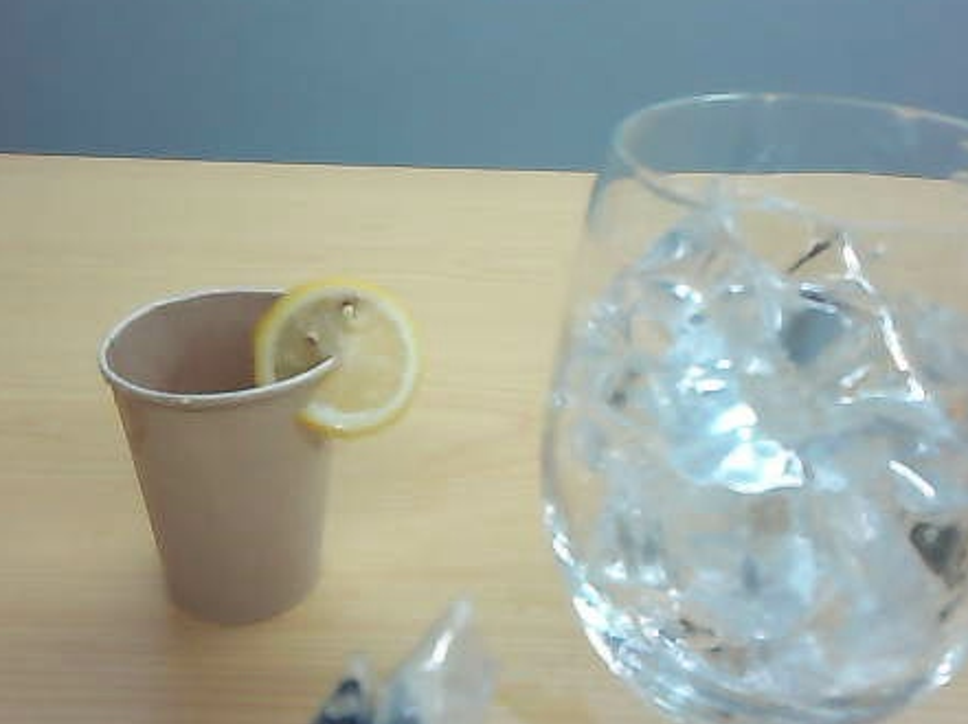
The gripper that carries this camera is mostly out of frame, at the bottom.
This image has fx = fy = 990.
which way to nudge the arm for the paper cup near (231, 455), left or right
Left
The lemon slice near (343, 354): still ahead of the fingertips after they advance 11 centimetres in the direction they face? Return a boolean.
True
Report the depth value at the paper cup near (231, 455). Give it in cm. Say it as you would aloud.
Twenty-nine centimetres
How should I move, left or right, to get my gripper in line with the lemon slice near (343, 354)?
Left
